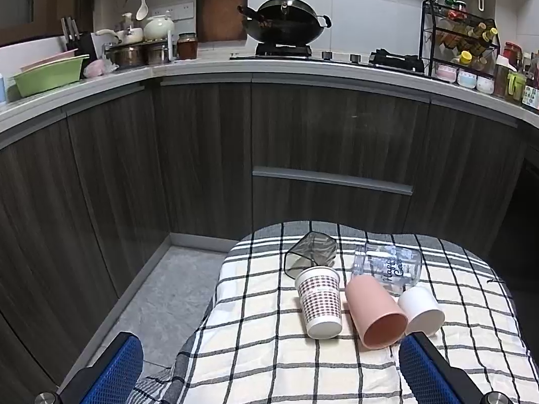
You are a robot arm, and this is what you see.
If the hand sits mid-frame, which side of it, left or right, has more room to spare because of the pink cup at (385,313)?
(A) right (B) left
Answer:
B
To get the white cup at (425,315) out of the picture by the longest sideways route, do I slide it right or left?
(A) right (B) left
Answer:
B
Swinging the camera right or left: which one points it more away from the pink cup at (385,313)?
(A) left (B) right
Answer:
A
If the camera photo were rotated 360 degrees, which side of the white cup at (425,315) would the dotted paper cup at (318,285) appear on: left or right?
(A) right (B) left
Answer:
B
